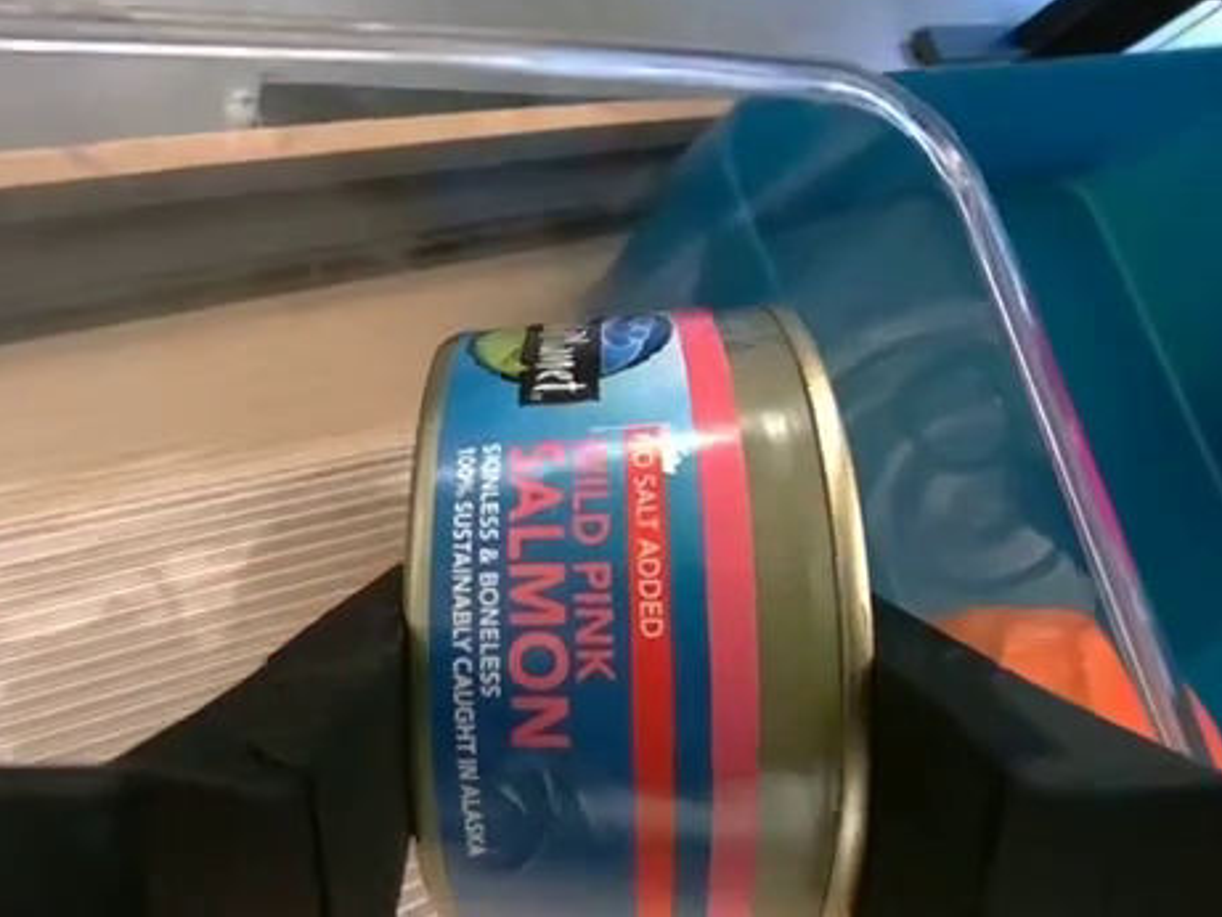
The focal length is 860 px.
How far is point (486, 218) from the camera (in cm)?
19.6
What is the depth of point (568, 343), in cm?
10.0
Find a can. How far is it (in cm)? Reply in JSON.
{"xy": [640, 613], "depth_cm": 8.0}
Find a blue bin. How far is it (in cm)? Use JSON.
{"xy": [1165, 162], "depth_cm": 30.2}
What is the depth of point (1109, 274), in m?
0.320
